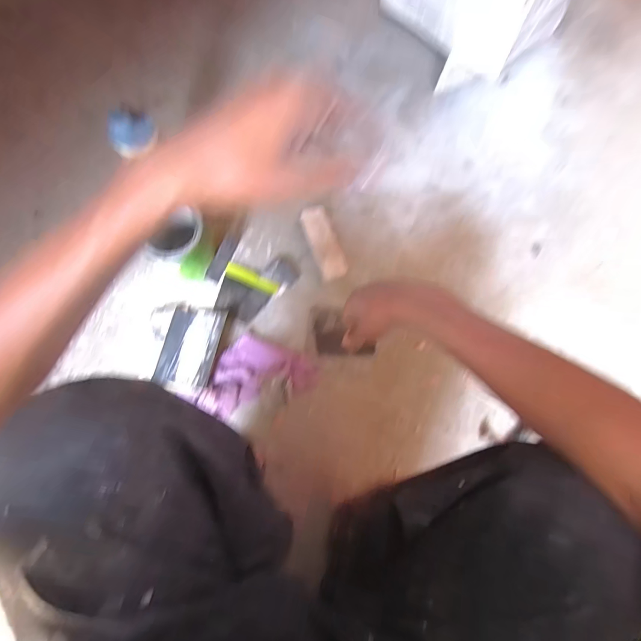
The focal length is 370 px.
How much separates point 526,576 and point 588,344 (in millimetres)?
611

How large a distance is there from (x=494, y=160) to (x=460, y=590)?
2.479 ft

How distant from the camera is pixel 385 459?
63.5 centimetres

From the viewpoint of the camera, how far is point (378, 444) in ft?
2.111

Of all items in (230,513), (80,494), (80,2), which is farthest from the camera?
(80,2)

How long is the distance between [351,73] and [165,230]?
0.541 metres

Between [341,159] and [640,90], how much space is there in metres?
0.647

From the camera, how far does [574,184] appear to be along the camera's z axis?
0.733 m

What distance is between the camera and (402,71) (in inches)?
31.15

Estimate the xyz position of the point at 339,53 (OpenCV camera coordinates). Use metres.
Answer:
(0.043, -0.599, 0.828)

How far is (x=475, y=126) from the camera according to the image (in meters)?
0.767

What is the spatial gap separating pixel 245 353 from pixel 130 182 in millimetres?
463

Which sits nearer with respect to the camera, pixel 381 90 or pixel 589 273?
pixel 589 273

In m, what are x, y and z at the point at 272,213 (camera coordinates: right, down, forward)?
(-0.094, -0.212, 0.728)

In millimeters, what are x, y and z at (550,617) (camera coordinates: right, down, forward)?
(138, 179, 222)

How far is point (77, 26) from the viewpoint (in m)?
0.826

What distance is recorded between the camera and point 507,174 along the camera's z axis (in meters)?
0.742

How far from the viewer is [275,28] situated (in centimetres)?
84.0

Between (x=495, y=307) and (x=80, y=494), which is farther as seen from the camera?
(x=495, y=307)

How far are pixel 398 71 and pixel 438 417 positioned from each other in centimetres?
72.1

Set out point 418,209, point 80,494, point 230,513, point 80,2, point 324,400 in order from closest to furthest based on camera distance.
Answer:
point 80,494
point 230,513
point 324,400
point 418,209
point 80,2

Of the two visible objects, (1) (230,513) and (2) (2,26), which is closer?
(1) (230,513)

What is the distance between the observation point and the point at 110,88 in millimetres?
826
